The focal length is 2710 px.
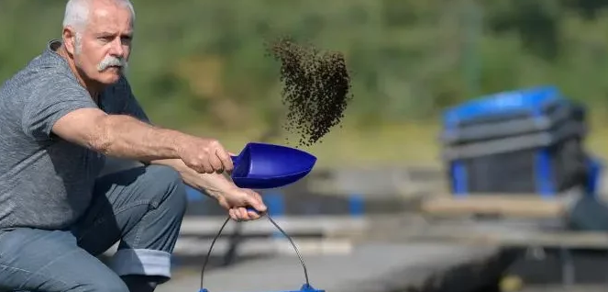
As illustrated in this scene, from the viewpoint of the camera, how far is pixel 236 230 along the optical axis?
2094 cm

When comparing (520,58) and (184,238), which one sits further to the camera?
(520,58)

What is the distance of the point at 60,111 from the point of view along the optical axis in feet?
26.1

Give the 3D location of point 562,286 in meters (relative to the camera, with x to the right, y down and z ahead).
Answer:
(1.98, 1.07, 20.78)

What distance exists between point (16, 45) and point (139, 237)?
58.9 metres

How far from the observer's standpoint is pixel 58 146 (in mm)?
8342

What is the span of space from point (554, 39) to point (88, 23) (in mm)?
64095

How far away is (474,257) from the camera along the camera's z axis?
17.8 metres

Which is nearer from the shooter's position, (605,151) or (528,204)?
(528,204)

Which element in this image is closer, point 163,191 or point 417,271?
point 163,191

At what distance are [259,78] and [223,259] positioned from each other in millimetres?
42453

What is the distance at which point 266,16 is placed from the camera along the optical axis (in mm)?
66776

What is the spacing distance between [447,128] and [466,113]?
0.97 ft

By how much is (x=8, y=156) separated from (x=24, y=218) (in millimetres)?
230

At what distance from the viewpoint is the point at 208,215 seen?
25665 millimetres

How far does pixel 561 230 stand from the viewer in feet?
78.3

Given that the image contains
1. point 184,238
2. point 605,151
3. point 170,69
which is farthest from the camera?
point 170,69

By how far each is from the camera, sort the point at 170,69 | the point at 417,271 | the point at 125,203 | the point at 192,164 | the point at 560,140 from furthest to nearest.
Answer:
the point at 170,69, the point at 560,140, the point at 417,271, the point at 125,203, the point at 192,164

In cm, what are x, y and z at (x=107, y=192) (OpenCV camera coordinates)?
(-65, 15, 903)

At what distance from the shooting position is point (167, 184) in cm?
905

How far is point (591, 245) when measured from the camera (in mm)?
20478

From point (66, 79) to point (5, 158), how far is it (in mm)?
379

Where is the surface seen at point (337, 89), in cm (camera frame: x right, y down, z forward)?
(12, -19, 925)
